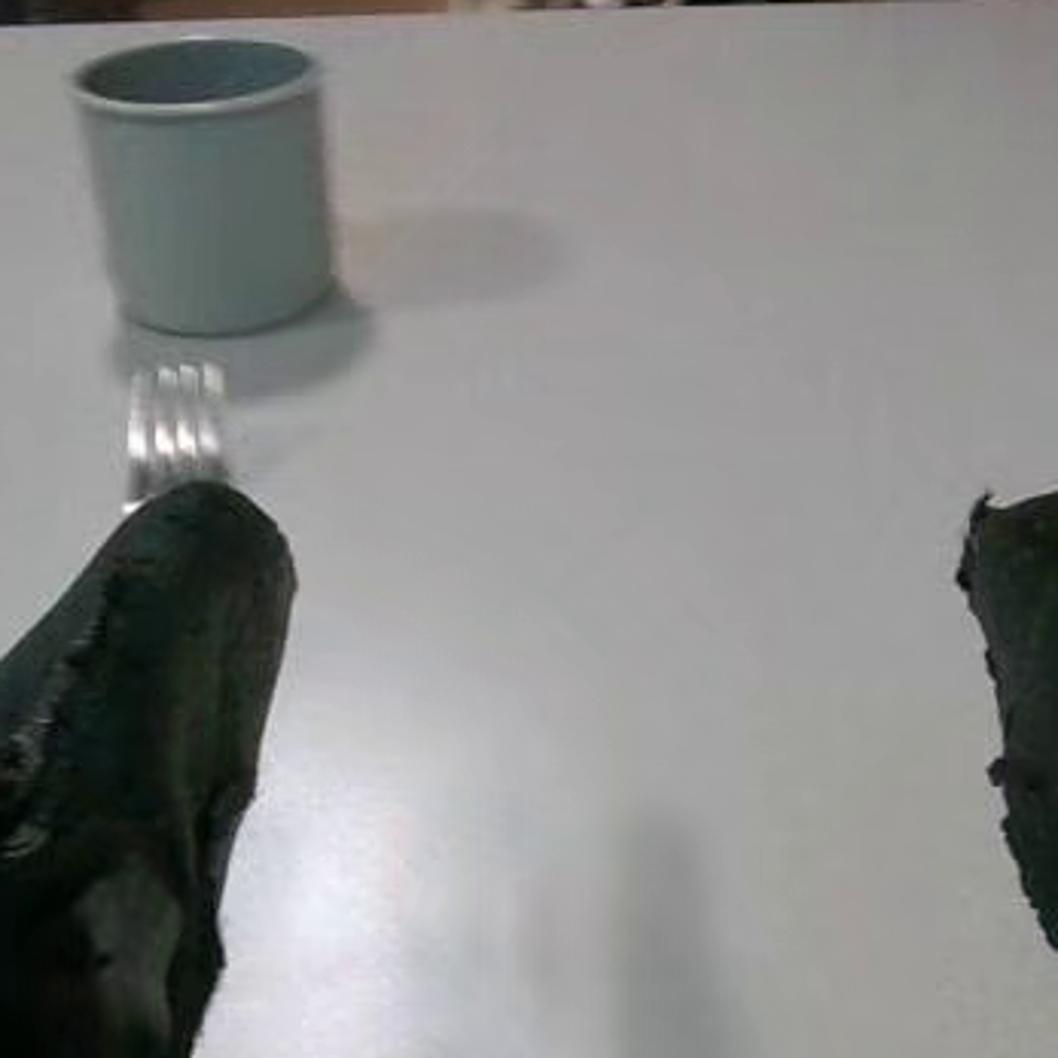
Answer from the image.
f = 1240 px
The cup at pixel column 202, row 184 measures 0.071 metres across.
